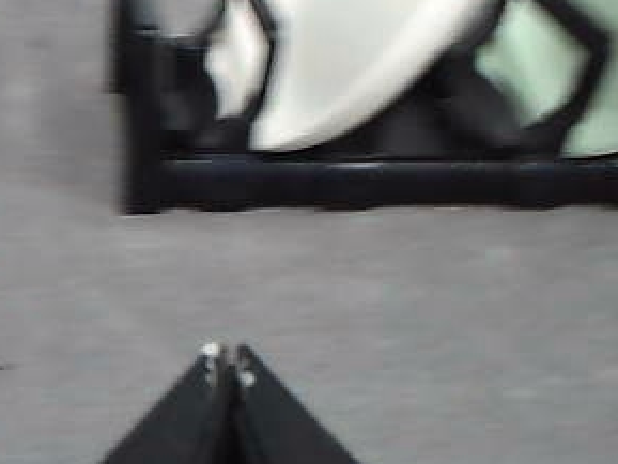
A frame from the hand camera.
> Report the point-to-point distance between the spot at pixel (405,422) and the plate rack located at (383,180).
12.4 centimeters or so.
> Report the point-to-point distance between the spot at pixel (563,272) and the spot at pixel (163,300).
15.9 centimeters or so.
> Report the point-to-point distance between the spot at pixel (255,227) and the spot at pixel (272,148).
3.2 centimeters or so.
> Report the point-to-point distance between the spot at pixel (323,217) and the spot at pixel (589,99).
11.9 centimeters or so.
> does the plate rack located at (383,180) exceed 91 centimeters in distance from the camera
No.
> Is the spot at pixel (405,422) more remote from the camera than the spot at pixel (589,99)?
No.
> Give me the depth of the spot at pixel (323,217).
That's 39.6 centimeters.
